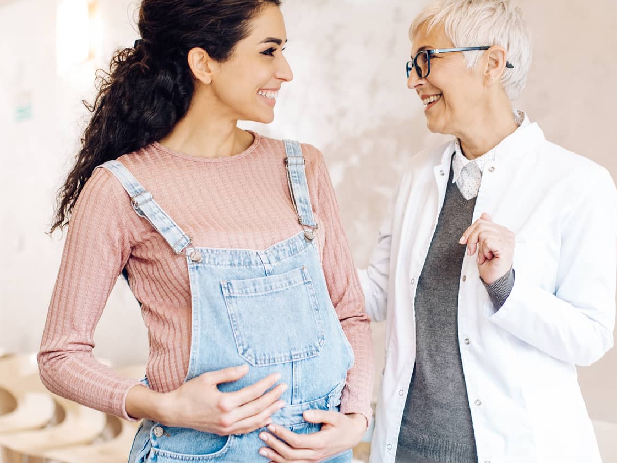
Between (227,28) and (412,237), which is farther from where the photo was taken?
(412,237)

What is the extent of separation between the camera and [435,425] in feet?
5.29

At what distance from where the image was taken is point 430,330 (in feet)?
5.46

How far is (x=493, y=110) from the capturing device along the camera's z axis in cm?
173

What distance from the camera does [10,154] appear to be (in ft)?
18.3

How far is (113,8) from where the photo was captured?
4.69 m

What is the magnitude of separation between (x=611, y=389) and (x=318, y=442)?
157 centimetres

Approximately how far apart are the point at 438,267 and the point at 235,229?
505mm

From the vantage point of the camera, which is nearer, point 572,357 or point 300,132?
point 572,357

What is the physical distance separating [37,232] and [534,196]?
4.21 meters

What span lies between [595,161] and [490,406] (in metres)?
1.33

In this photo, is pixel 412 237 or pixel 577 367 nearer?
pixel 412 237

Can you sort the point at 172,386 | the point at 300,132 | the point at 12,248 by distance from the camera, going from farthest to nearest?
the point at 12,248
the point at 300,132
the point at 172,386

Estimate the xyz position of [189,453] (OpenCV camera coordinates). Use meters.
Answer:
(-0.18, 0.33, 1.29)

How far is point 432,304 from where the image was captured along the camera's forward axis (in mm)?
1674

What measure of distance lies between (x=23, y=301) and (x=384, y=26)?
322cm

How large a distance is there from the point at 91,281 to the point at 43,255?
407 cm

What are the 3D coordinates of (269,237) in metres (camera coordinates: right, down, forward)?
(-0.06, 0.01, 1.37)

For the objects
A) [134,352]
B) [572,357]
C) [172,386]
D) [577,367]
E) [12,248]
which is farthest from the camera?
[12,248]

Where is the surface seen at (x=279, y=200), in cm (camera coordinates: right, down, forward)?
(-5, -5, 145)

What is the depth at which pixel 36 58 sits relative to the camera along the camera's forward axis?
5375mm

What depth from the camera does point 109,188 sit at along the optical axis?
52.7 inches

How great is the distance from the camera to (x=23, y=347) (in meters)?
5.39
